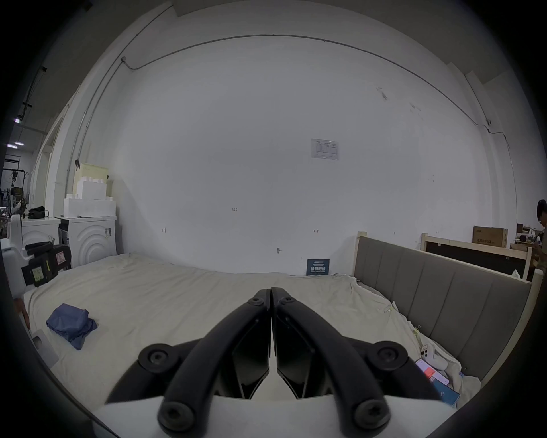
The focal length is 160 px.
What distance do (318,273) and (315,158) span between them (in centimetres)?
88.4

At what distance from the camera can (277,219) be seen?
117.6 centimetres

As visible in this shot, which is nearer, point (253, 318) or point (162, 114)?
point (253, 318)

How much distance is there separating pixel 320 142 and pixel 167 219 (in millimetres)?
1412

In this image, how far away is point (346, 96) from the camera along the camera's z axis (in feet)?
3.692

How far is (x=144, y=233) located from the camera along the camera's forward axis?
1.189 m

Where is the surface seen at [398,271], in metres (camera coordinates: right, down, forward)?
(0.583, 0.244, 0.584)

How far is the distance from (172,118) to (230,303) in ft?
5.384

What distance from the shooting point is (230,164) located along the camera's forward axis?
45.96 inches

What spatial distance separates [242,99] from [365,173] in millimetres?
1222

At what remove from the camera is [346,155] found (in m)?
1.153

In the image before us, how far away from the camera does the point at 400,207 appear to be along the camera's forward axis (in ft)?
3.783

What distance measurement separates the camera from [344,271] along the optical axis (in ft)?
3.857

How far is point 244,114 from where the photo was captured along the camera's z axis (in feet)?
3.780

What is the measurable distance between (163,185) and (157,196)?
4.23 inches

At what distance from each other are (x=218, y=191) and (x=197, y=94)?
1.047 meters

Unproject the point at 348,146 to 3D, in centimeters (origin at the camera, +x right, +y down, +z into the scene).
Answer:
(61.3, -59.2, 114.9)

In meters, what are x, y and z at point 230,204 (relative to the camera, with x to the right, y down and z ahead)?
(-0.323, -0.115, 1.176)

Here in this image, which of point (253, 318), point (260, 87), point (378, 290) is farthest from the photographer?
point (260, 87)

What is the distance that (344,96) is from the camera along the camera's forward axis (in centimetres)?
112.5

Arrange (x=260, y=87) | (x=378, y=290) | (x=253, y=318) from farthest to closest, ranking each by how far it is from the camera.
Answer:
(x=260, y=87) > (x=378, y=290) > (x=253, y=318)

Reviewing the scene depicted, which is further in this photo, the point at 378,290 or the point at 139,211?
the point at 139,211

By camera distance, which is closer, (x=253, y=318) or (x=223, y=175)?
(x=253, y=318)
